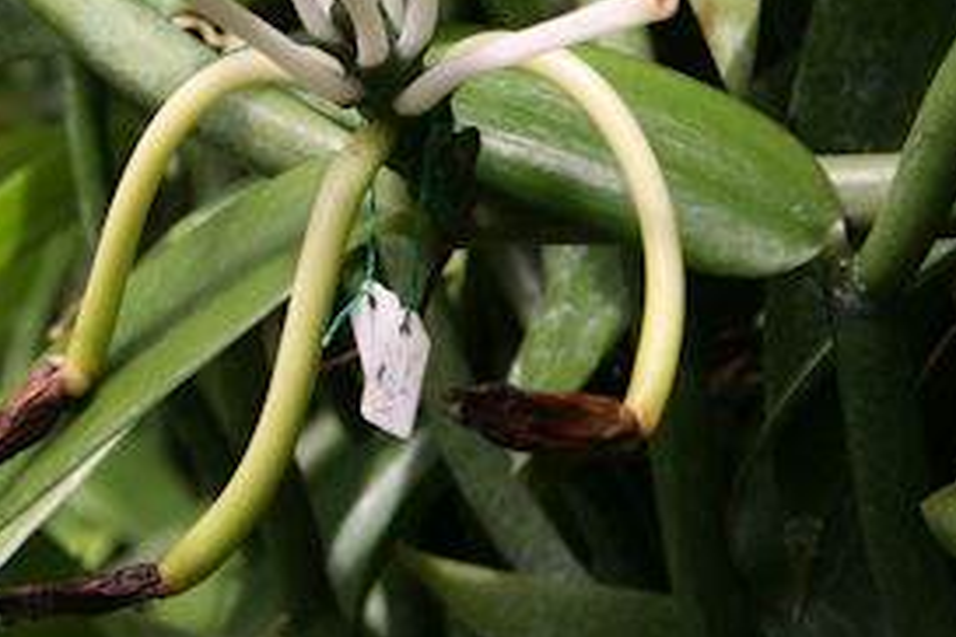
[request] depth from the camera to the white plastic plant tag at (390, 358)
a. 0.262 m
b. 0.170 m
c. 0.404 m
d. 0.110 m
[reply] c
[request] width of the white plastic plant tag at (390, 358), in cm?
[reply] 0.9 cm
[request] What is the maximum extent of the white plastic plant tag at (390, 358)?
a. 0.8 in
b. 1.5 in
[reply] a
